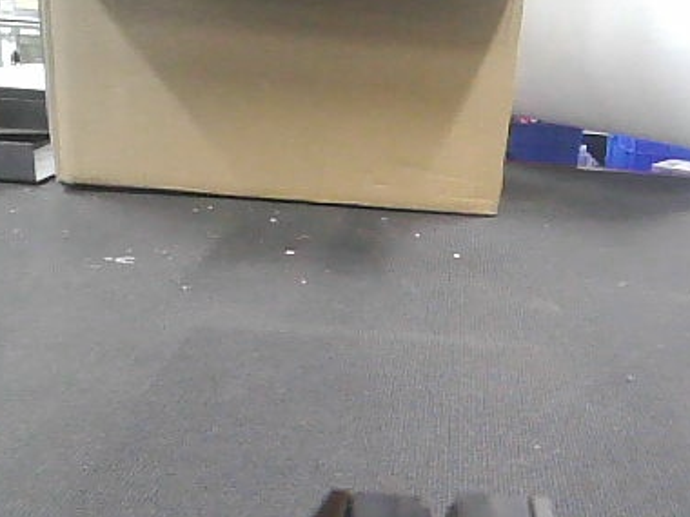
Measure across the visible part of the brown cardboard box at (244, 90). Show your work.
Real size ~ 44.7 cm
Edge pixels: (49, 90), (512, 90)
Size in pixels = 512 - 49 = 463 px
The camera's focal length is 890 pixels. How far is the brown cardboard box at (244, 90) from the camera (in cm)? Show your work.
Depth = focal length * real size / size in pixels = 890 * 44.7 / 463 = 85.9 cm
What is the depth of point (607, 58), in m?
1.053
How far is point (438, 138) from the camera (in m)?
0.913
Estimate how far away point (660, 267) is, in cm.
81.3
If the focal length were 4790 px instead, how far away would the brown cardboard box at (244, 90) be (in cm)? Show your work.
Depth = focal length * real size / size in pixels = 4790 * 44.7 / 463 = 462.4 cm
